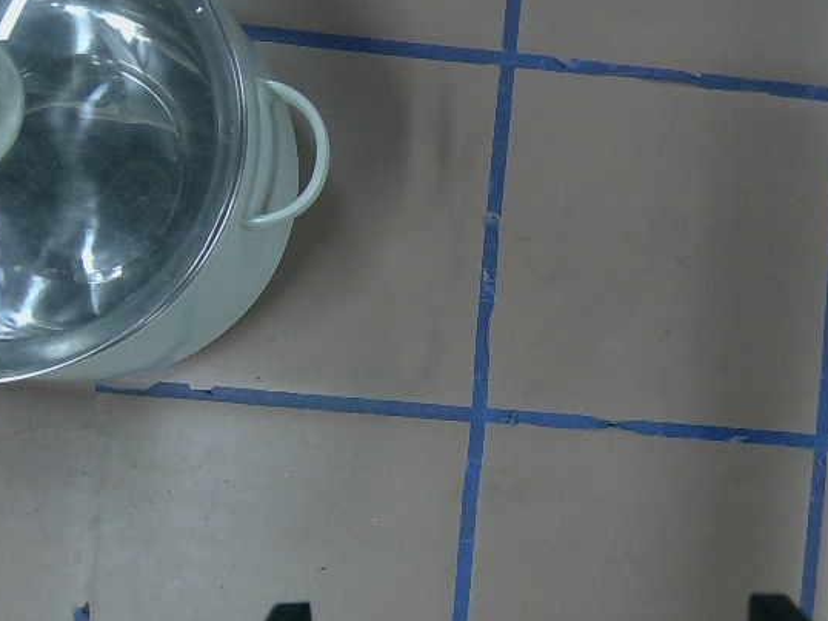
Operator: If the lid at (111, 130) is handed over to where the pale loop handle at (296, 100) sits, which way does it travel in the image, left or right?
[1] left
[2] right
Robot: [2] right
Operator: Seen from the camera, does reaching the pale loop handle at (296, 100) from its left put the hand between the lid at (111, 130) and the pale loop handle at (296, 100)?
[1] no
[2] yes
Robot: [2] yes
